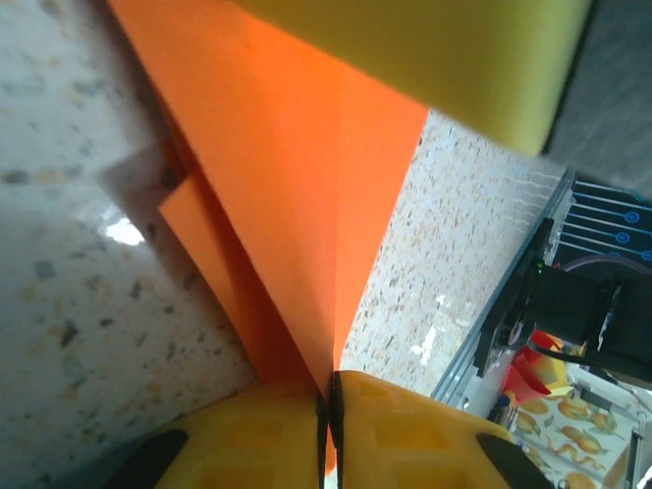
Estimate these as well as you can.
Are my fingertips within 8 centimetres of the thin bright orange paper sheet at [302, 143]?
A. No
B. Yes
B. Yes
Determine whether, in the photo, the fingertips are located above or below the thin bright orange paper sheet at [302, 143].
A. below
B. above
A. below
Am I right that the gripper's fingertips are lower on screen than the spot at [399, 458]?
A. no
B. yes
A. no
